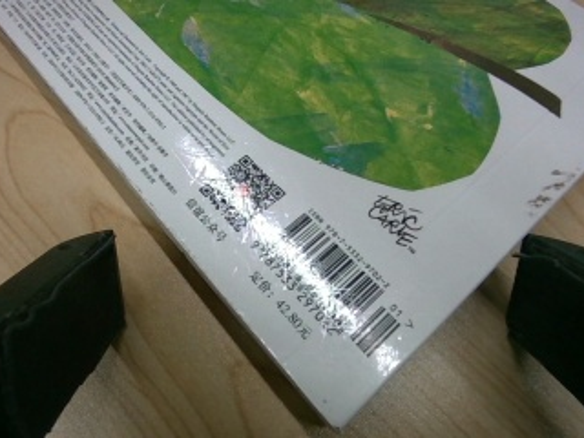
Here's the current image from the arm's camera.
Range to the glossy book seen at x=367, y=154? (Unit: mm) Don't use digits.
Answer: Ninety-nine millimetres
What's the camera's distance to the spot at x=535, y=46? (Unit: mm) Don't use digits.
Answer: One hundred thirteen millimetres
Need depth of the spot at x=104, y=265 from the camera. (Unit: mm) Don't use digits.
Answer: Seventy-four millimetres
